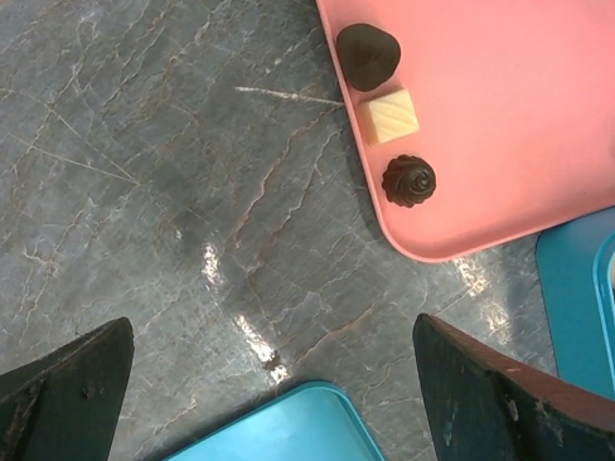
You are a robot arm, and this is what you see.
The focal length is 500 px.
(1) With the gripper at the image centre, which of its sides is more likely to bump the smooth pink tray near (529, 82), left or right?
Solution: right
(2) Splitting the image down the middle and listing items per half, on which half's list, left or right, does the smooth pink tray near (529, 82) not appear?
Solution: left
